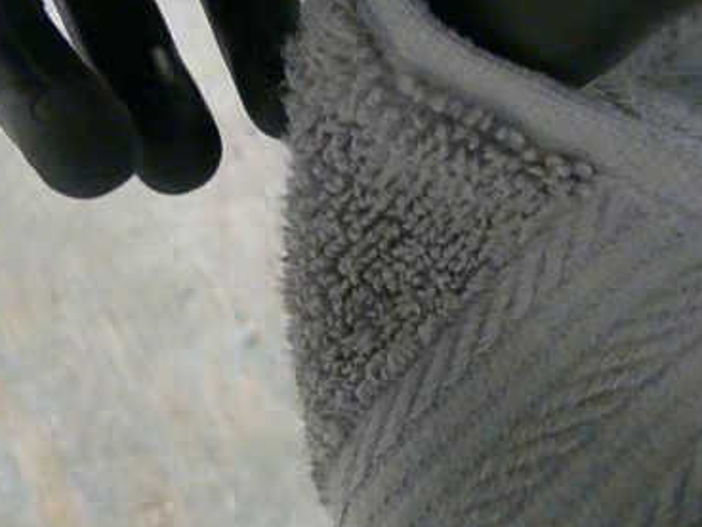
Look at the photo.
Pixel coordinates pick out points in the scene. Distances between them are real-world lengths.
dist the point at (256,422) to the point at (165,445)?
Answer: 0.066 meters
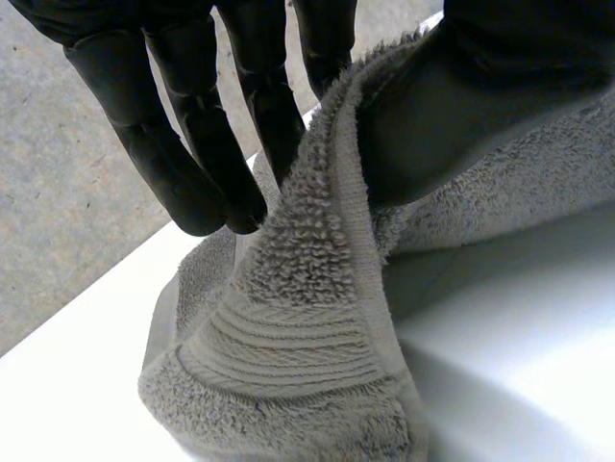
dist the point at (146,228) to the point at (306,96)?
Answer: 0.397 meters
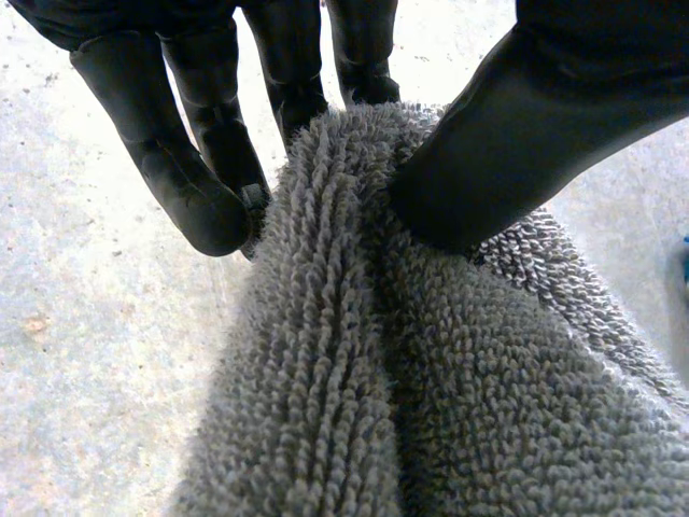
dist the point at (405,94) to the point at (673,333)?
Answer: 0.900 meters
